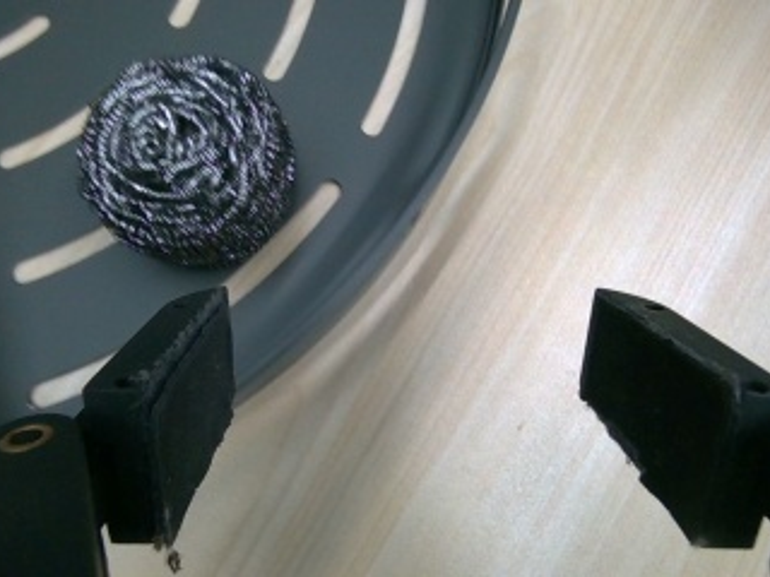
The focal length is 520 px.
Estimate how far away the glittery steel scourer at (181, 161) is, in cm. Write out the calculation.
Actual span ≈ 5.8 cm
Endpoints: (80, 161), (294, 161)
Span in the image = 294 - 80 = 214 px
Distance = focal length × actual span / span in the image = 520 × 5.8 / 214 = 14.1 cm
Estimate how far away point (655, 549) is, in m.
0.16
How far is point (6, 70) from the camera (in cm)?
18.2
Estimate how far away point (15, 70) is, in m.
0.18
